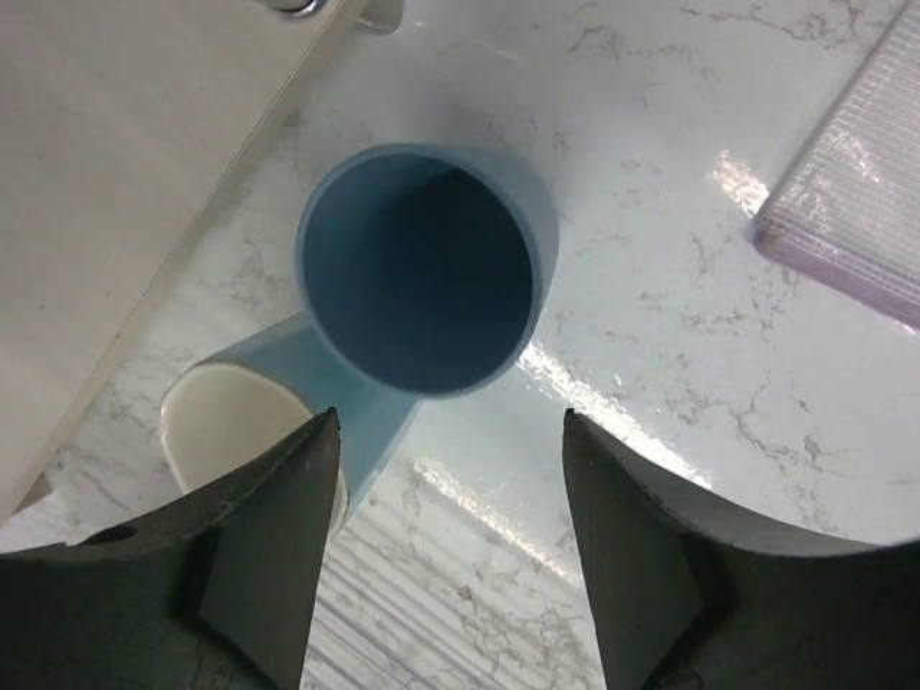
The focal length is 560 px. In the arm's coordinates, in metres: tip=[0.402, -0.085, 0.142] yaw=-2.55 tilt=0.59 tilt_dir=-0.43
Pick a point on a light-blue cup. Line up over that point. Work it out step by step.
Light-blue cup: at (429, 243)
Going straight down, the gripper lands at: (479, 384)
Gap right in the image ≈ -0.050 m
Gap up in the image ≈ 0.025 m
Image right, in the arm's axes = (cos(yaw), sin(yaw)) = (cos(-2.55), sin(-2.55)) = (-0.830, -0.558)
Image up, in the arm's axes = (-sin(yaw), cos(yaw)) = (0.558, -0.830)
Move = gap right * image right + gap up * image up = -0.050 * (-0.830, -0.558) + 0.025 * (0.558, -0.830) = (0.055, 0.007) m
Goal = tip + move = (0.402, -0.085) + (0.055, 0.007) = (0.457, -0.078) m
Distance to move = sqrt(0.055^2 + 0.007^2) = 0.055 m
Lined up already (within 0.02 m)? 0.055 >= 0.02, so no
